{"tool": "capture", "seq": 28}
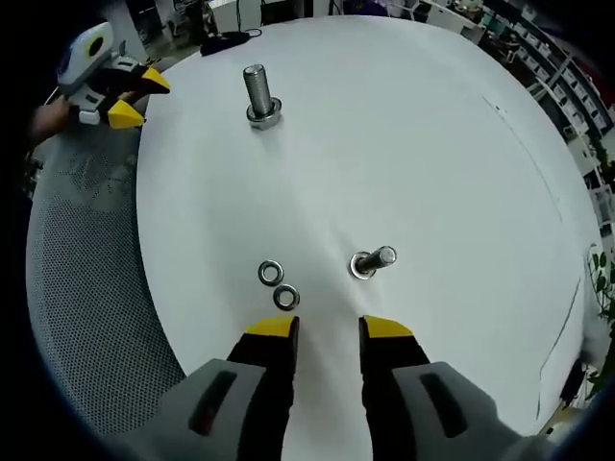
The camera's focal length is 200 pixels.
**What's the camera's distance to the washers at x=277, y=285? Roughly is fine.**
14 centimetres

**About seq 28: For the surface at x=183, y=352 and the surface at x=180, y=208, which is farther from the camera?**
The surface at x=180, y=208

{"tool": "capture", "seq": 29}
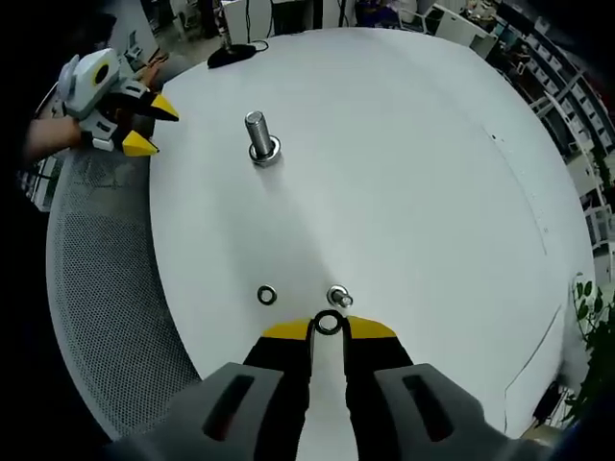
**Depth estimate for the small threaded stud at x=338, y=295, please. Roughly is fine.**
19 centimetres

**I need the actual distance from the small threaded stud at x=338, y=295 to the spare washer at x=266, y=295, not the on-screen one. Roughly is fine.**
7 centimetres

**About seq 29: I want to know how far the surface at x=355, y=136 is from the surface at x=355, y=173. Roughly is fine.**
6 centimetres

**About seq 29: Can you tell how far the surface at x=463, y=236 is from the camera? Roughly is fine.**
20 centimetres

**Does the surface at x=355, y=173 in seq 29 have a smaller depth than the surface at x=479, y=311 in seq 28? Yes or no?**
No

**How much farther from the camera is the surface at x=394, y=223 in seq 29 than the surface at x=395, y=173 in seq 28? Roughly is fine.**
4 centimetres

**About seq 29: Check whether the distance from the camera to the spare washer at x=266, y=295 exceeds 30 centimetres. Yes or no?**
No

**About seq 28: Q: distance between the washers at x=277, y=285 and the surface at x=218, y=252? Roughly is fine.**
6 centimetres

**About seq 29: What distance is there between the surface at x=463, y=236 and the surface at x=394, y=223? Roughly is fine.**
10 centimetres

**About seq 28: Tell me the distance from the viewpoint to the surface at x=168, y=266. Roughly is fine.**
15 centimetres

